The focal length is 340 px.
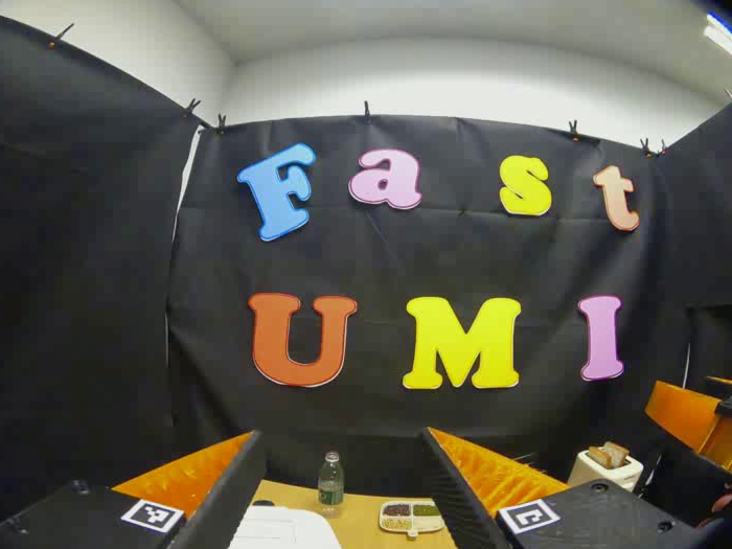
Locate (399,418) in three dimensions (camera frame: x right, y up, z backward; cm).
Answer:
(9.6, -44.2, -82.4)

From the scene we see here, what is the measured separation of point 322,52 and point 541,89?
1255 millimetres

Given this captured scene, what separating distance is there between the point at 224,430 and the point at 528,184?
1269 mm

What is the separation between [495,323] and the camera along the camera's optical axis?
0.870m

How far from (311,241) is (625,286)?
3.258ft

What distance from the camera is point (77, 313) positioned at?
584mm

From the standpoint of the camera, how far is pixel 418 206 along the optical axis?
954mm

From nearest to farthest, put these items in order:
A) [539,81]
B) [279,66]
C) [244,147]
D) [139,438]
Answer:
[139,438], [244,147], [539,81], [279,66]

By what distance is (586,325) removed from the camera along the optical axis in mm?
827

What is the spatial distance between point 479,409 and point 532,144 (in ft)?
3.149

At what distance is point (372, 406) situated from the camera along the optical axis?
0.841 metres

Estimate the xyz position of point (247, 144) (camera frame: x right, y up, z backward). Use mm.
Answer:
(-401, 511, -1017)

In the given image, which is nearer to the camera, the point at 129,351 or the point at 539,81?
the point at 129,351

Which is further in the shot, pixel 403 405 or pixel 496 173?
pixel 496 173

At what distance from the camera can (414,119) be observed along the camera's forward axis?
99.3 centimetres

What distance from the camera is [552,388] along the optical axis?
2.634ft

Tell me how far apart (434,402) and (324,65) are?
1.927 m

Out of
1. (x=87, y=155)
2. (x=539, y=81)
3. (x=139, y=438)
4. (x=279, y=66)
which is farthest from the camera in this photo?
(x=279, y=66)

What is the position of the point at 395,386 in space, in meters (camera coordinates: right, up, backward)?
(0.083, -0.343, -0.854)

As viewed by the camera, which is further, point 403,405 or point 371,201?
point 371,201

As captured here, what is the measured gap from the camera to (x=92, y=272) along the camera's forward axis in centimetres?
63.7

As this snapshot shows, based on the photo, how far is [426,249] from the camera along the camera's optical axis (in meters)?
0.935

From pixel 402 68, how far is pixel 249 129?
1.058 metres
